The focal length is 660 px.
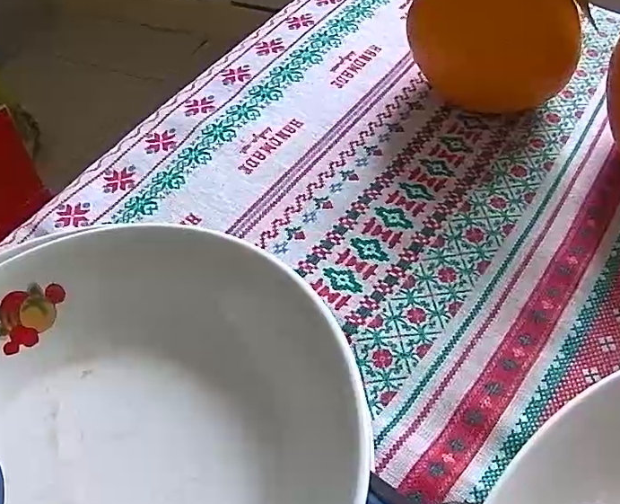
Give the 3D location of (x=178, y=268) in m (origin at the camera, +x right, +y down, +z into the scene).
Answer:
(-0.039, 0.005, 0.194)

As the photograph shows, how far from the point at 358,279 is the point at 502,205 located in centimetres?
7.0

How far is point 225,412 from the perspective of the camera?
0.176 m

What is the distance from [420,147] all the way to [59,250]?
0.533 ft

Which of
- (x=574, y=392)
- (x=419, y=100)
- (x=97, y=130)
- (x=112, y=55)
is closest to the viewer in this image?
(x=574, y=392)

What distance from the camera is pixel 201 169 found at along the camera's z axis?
28.9 cm

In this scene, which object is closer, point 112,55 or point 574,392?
point 574,392

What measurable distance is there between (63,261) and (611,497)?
18.4cm

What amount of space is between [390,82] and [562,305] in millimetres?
144

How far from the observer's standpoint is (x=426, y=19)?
0.275 meters

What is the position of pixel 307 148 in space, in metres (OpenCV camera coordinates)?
(0.000, -0.045, 0.295)

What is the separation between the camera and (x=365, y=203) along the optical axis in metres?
0.270

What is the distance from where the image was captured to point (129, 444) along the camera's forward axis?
17.5 cm

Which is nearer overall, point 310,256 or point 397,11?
point 310,256

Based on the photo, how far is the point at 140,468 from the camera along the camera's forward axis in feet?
0.557

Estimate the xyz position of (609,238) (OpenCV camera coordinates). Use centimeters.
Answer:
(12.1, -0.8, 25.0)

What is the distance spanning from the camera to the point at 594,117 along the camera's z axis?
29.6 cm

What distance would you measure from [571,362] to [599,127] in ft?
0.424

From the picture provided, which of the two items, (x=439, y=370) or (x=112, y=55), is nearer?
(x=439, y=370)

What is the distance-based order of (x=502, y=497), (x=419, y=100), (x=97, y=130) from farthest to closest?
(x=97, y=130), (x=419, y=100), (x=502, y=497)

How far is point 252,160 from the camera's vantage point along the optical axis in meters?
0.292

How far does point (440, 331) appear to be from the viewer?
0.230 meters

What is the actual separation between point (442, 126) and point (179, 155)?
0.120 m
